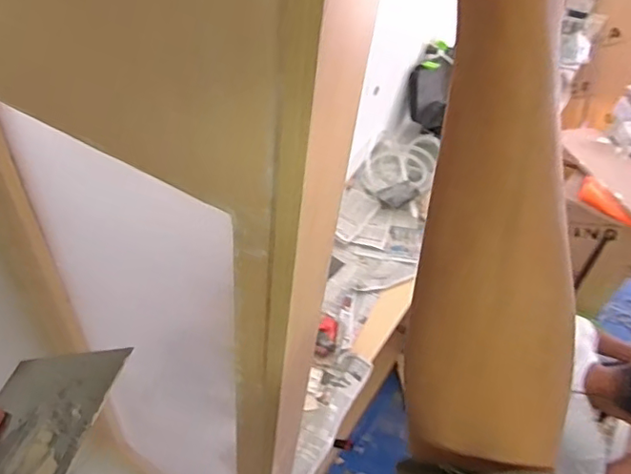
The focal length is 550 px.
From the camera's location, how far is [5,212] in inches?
28.65

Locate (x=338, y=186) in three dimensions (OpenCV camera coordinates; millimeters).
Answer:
(15, -38, 433)

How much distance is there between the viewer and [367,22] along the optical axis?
0.335 metres

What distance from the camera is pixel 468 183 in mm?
263

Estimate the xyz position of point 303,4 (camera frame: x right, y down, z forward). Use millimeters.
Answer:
(-8, -118, 289)

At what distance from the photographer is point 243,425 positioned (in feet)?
2.351

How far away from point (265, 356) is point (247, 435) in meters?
0.233

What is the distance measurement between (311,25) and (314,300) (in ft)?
0.896

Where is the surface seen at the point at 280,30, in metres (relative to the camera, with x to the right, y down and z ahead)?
(-0.021, -0.116, 0.315)

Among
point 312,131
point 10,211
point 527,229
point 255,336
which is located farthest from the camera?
point 10,211

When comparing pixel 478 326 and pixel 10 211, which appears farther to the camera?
pixel 10 211

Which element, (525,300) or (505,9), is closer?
(505,9)

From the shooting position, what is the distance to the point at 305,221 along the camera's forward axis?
400 millimetres

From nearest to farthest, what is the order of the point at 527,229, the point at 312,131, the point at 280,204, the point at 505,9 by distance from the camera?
the point at 505,9, the point at 527,229, the point at 312,131, the point at 280,204

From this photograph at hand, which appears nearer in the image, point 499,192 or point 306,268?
point 499,192

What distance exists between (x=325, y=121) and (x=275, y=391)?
32.9 centimetres

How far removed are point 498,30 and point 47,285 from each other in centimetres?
81.3

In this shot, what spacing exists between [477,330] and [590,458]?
1695 mm

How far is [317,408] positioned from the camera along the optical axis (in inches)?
58.01

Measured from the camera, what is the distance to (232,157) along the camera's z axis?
41.7 cm

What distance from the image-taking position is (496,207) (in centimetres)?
25.8

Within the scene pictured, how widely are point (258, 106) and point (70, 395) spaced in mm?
225

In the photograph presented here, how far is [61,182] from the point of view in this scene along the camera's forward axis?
1.002 m
